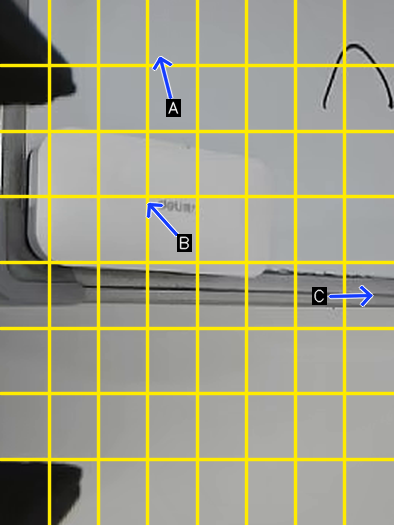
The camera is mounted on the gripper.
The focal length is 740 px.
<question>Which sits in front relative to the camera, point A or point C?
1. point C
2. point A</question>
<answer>2. point A</answer>
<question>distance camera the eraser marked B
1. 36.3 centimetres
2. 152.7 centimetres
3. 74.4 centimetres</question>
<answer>1. 36.3 centimetres</answer>
